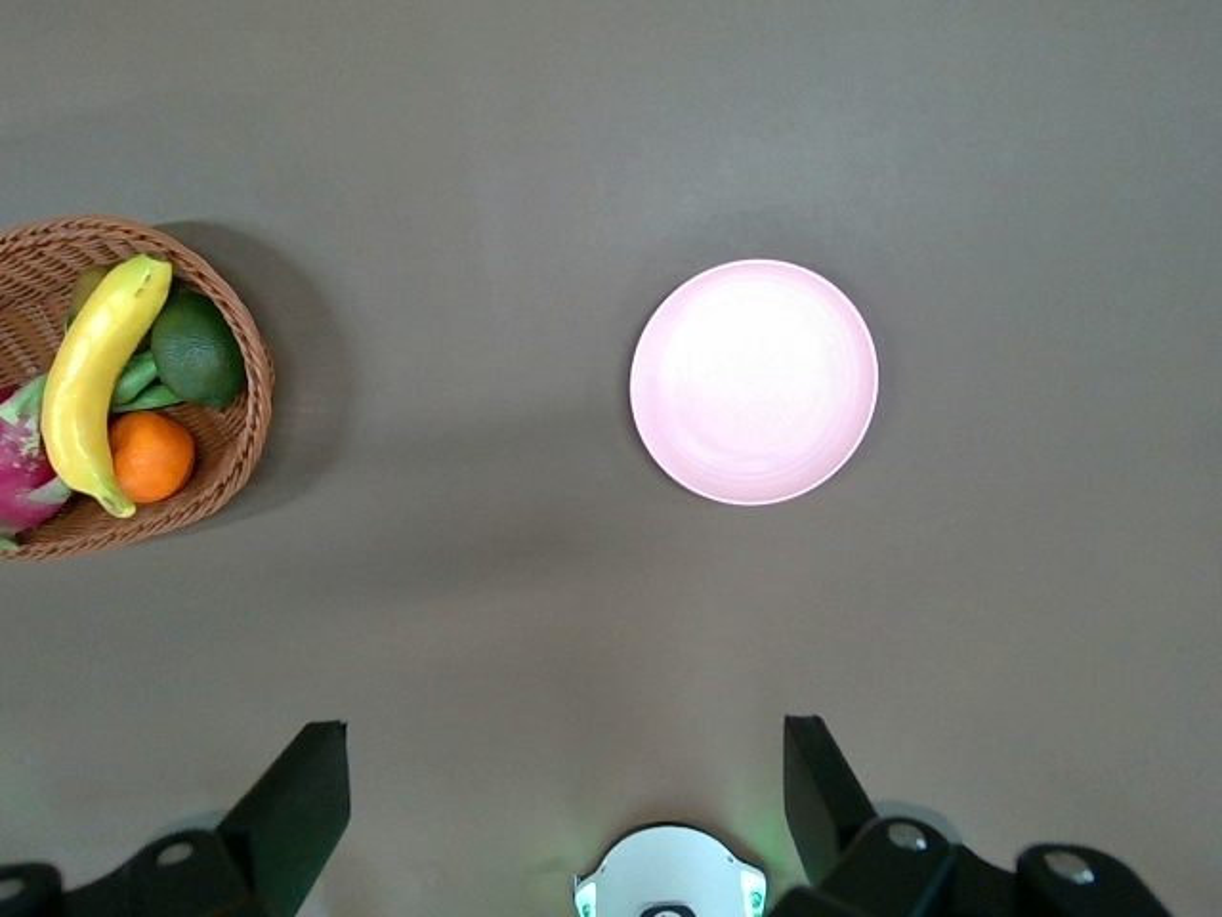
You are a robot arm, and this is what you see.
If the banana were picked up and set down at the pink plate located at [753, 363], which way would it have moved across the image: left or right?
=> right
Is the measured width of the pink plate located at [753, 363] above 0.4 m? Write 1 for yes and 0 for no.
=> 0
